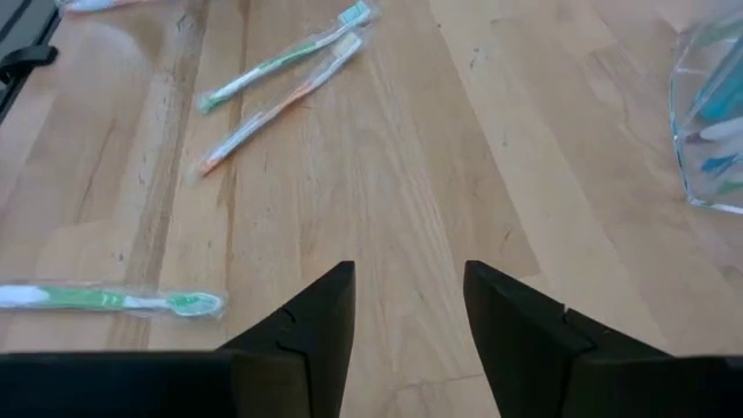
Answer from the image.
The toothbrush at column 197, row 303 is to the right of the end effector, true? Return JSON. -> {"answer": false}
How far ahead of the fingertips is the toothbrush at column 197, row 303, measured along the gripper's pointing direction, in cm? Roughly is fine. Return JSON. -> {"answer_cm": 9}
